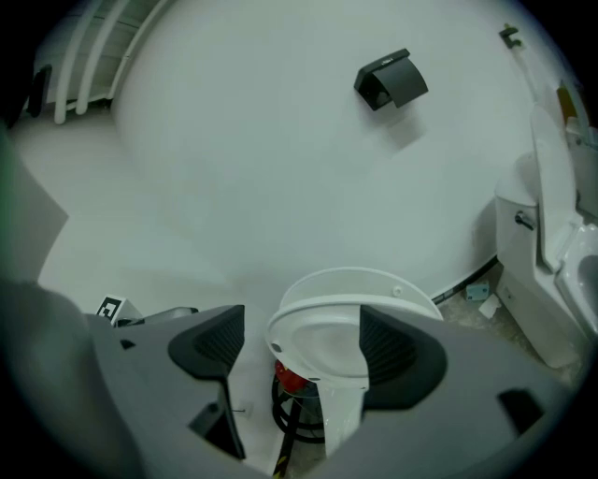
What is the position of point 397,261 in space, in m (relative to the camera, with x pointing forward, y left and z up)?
(0.514, -0.427, -0.098)

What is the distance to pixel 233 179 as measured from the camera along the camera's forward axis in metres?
0.49

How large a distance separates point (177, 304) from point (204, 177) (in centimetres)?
60.7

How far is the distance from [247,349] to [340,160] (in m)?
1.01

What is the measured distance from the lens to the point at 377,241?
49.5cm

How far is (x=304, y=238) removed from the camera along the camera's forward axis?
55.2 centimetres

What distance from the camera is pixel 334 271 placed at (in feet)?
0.74

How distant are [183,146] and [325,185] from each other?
0.63 metres

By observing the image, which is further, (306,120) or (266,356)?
(266,356)

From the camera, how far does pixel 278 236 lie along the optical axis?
572 mm

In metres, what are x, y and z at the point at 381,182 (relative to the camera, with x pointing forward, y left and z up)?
(0.397, -0.277, 0.179)

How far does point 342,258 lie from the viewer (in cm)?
56.1

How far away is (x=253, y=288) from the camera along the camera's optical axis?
2.555 ft

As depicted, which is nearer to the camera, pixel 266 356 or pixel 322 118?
pixel 322 118

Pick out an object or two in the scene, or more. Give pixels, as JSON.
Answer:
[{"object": "toilet seat", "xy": [322, 341]}]

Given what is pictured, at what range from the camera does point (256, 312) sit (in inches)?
33.50

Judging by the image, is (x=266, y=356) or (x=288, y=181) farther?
(x=266, y=356)

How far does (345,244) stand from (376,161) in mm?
313
